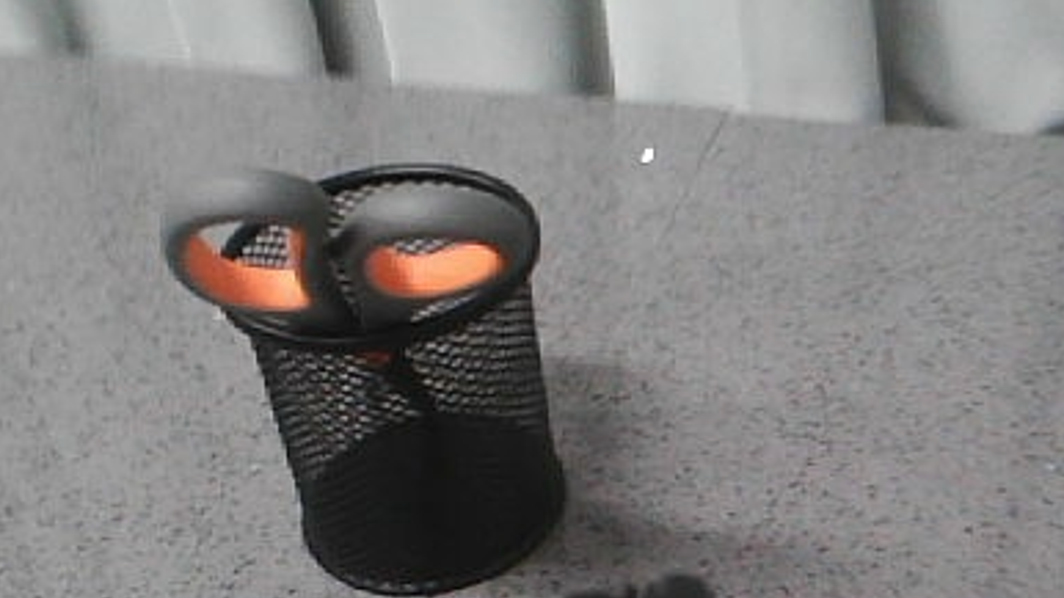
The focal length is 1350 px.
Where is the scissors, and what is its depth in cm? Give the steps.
Pixel: (334, 276)
Endpoints: (166, 256), (536, 256)
Size in the image = 536 - 166 = 370 px
Actual size ≈ 7.8 cm
Distance from the camera = focal length · actual size / size in the image = 1350 · 7.8 / 370 = 28.5 cm
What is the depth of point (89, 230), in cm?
57.7
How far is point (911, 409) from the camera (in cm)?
44.8
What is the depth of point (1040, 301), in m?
0.493
